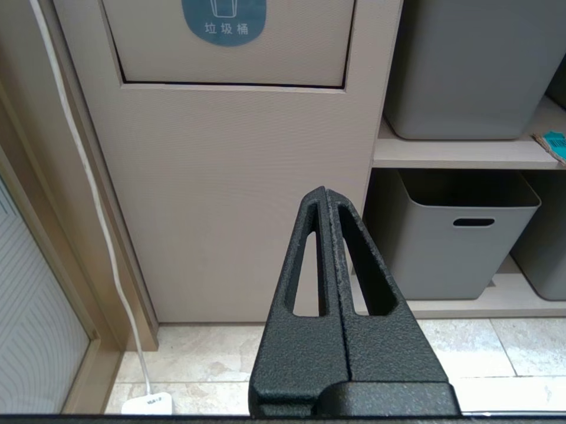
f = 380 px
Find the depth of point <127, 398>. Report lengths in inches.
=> 30.9
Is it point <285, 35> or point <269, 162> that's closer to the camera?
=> point <285, 35>
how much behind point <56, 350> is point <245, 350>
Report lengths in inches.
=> 8.0
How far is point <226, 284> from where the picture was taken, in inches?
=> 31.4
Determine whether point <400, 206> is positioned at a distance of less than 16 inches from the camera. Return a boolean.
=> false
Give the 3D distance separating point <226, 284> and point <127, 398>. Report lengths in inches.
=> 12.0
